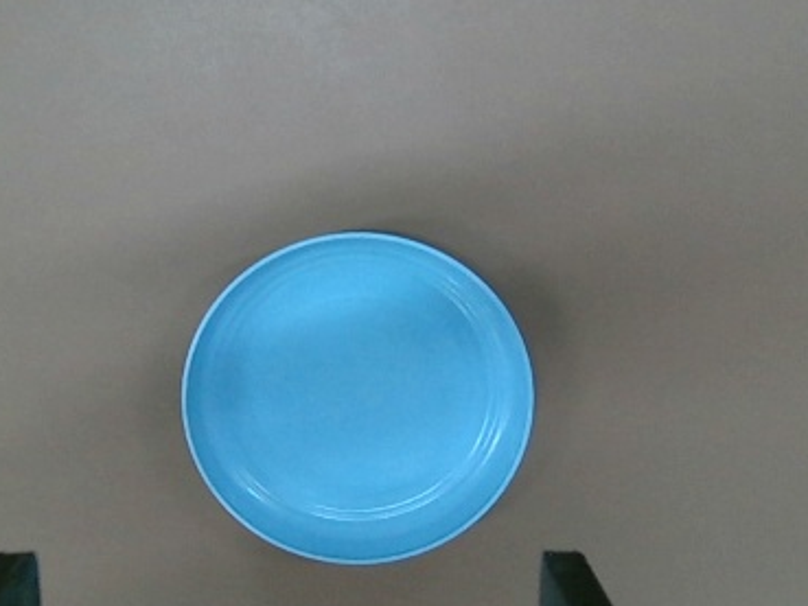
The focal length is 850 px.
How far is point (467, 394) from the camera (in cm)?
49.5
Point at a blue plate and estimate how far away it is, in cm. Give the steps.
Position in the image: (362, 381)
Edges: (185, 398), (533, 398)
Span in the image = 533 - 185 = 348 px
True span ≈ 19.6 cm
Depth = focal length × true span / span in the image = 850 × 19.6 / 348 = 47.9 cm
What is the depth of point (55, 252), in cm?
48.7
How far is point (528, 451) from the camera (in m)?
0.508
